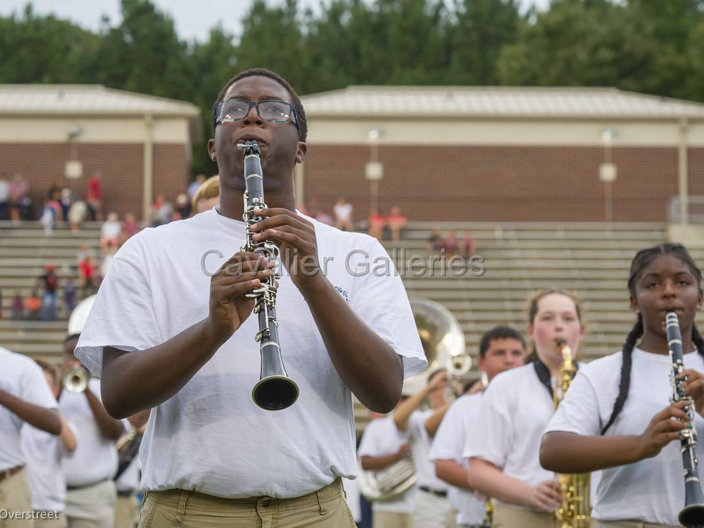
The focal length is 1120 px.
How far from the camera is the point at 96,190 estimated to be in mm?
32532

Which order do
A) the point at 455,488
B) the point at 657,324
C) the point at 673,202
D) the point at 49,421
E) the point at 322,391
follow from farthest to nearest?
the point at 673,202 > the point at 455,488 > the point at 49,421 > the point at 657,324 > the point at 322,391

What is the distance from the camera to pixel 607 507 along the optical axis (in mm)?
4583

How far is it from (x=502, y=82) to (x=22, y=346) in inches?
1361

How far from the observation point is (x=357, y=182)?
111 ft

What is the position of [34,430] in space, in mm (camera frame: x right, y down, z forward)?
(-2343, 1227, 8246)

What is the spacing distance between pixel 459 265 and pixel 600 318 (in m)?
3.63

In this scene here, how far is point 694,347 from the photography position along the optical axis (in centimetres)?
472

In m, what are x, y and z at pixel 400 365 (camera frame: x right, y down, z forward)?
(0.15, 0.31, 3.41)

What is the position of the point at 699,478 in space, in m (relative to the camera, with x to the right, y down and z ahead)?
(1.33, 0.82, 4.32)

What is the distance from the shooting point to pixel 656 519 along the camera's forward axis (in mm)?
4424

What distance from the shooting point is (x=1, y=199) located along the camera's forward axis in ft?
105

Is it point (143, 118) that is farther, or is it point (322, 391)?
point (143, 118)

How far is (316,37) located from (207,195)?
5782 centimetres

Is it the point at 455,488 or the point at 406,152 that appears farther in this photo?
the point at 406,152

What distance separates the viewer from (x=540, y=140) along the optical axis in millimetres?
33925

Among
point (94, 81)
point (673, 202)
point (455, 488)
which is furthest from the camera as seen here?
point (94, 81)

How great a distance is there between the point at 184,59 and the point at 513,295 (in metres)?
34.9

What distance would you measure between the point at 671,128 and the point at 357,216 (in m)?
9.90

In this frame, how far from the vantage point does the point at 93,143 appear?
34.0 m

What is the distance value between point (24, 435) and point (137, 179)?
86.3ft

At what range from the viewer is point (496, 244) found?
97.8ft

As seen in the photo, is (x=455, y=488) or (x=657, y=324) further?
(x=455, y=488)
